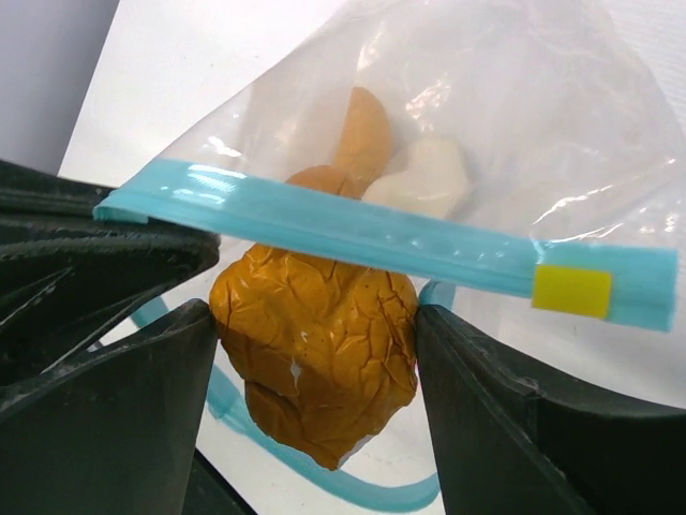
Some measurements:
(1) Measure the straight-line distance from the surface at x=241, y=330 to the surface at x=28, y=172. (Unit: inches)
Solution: 2.8 in
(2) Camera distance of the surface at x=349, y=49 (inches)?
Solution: 13.5 in
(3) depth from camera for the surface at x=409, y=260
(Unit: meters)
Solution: 0.107 m
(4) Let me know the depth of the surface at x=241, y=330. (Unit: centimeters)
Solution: 12.6 cm
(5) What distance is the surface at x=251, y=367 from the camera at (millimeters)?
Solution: 128 mm
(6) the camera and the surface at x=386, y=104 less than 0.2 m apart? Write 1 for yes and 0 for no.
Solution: 0
